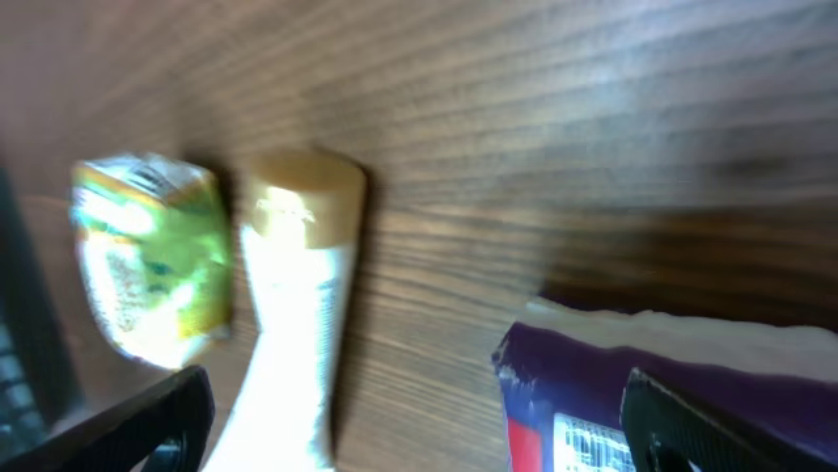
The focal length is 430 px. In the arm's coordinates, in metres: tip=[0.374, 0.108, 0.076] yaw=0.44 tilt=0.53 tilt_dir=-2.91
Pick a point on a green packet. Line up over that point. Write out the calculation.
Green packet: at (147, 214)
Going straight down, the gripper lands at: (526, 261)
Gap right in the picture ≈ -0.176 m
Gap up in the picture ≈ 0.004 m
Picture right, in the arm's axes = (cos(yaw), sin(yaw)) = (cos(0.44), sin(0.44)) = (0.905, 0.426)
Picture up, in the arm's axes = (-sin(yaw), cos(yaw)) = (-0.426, 0.905)
Move = gap right * picture right + gap up * picture up = -0.176 * (0.905, 0.426) + 0.004 * (-0.426, 0.905) = (-0.161, -0.071) m
New position = tip + move = (0.374, 0.108) + (-0.161, -0.071) = (0.213, 0.037) m
Length of the move = sqrt((-0.161)^2 + (-0.071)^2) = 0.176 m
Lined up before the move (within 0.02 m)? 0.176 >= 0.02, so no
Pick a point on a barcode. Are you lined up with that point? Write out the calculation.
Barcode: at (589, 445)
Going straight down, the gripper lands at: (526, 261)
Gap right in the picture ≈ 0.035 m
Gap up in the picture ≈ -0.026 m
Picture right, in the arm's axes = (cos(yaw), sin(yaw)) = (cos(0.44), sin(0.44)) = (0.905, 0.426)
Picture up, in the arm's axes = (-sin(yaw), cos(yaw)) = (-0.426, 0.905)
Move = gap right * picture right + gap up * picture up = 0.035 * (0.905, 0.426) + (-0.026) * (-0.426, 0.905) = (0.043, -0.009) m
New position = tip + move = (0.374, 0.108) + (0.043, -0.009) = (0.417, 0.099) m
Length of the move = sqrt(0.043^2 + (-0.009)^2) = 0.044 m
Lined up (within 0.02 m)? 0.044 >= 0.02, so no
